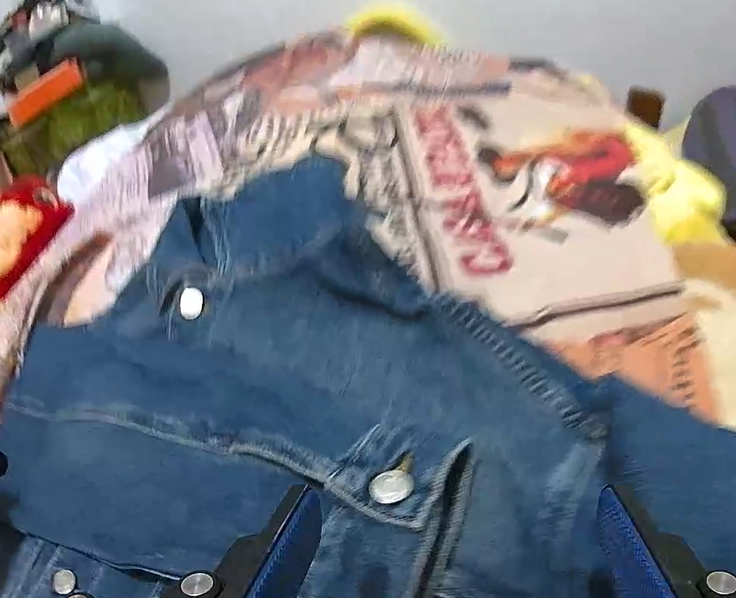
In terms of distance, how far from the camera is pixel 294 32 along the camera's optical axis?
55.49 inches

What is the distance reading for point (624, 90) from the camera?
124.9 centimetres

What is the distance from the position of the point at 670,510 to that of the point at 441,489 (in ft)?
0.323

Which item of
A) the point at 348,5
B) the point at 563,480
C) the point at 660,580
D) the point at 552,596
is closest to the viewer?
the point at 660,580

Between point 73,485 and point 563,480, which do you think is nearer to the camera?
point 563,480

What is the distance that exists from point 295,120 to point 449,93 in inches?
8.38

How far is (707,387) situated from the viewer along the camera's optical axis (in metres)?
0.213

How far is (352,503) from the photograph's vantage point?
18.4 centimetres

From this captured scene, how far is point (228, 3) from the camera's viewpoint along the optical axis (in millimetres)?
1358

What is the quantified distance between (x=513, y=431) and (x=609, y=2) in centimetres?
144.5

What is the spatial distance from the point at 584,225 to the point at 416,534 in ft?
0.927

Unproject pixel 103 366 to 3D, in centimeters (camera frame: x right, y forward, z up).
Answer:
(-21.8, 33.0, -4.5)

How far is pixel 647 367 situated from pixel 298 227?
237 millimetres

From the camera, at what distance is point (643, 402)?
0.181 meters

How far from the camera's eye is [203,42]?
1.482m

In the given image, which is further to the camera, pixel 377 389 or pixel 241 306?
pixel 241 306

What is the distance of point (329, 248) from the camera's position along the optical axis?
28.9 cm

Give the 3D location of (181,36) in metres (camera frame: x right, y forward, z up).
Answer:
(-0.752, 1.469, 1.011)

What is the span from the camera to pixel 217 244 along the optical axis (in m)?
0.334

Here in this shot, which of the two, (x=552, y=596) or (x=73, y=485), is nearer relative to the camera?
(x=552, y=596)

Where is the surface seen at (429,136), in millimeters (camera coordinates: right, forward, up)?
(54, 424, 157)

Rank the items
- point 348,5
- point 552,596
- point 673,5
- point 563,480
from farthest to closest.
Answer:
point 348,5, point 673,5, point 563,480, point 552,596

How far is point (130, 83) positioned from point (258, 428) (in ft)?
6.224
